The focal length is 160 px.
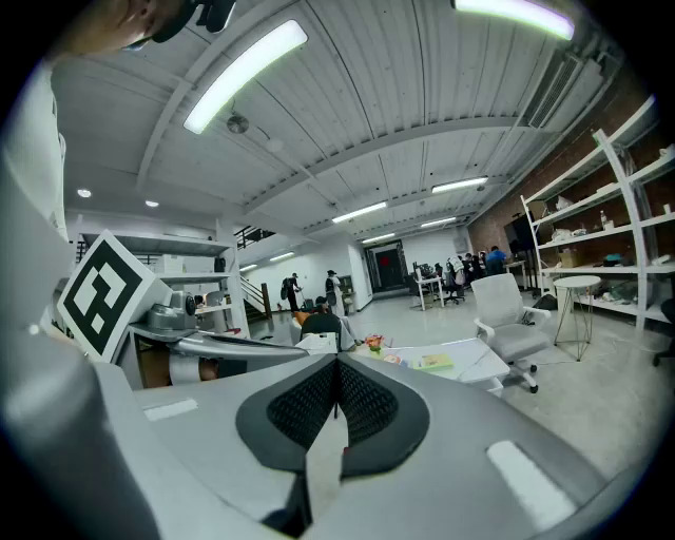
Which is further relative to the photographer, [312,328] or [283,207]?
[283,207]

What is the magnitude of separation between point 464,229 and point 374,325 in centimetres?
484.1

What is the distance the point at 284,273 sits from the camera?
5.374 m

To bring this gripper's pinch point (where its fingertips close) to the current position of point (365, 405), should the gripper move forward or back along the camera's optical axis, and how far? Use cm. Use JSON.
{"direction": "back", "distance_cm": 3.2}

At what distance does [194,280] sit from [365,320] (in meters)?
3.624

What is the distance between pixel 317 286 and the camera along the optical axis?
201.85 inches

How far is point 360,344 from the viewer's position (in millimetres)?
2431

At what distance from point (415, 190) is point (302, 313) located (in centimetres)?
368.0

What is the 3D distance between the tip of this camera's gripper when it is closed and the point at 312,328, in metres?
1.494

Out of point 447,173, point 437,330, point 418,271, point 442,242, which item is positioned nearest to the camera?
point 437,330

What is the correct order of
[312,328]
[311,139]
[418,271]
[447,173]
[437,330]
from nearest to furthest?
1. [312,328]
2. [311,139]
3. [437,330]
4. [447,173]
5. [418,271]

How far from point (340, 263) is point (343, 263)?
10.2cm

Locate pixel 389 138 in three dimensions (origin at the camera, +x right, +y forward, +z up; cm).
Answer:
(68.3, 167.1, 180.3)

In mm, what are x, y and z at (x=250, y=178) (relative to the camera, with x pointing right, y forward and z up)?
(-1407, 2144, 1548)

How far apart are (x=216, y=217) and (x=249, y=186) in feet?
2.906

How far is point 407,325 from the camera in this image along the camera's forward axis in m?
2.888

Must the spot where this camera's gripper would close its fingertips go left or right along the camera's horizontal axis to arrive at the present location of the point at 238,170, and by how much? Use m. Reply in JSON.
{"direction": "left", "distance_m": 1.470}

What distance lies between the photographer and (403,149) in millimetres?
2006

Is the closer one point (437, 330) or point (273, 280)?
point (437, 330)

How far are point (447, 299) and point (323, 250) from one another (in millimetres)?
3954

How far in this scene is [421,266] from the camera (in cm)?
375.1

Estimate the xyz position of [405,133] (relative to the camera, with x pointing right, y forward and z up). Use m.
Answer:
(0.884, 1.586, 1.857)

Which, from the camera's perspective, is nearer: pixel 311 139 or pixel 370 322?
pixel 311 139

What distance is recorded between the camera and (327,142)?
179.8 cm

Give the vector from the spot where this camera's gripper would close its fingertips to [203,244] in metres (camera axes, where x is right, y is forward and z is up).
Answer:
(-1.710, 1.545, 0.446)

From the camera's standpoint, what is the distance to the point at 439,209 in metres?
4.548

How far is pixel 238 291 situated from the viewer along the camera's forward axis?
7.408 feet
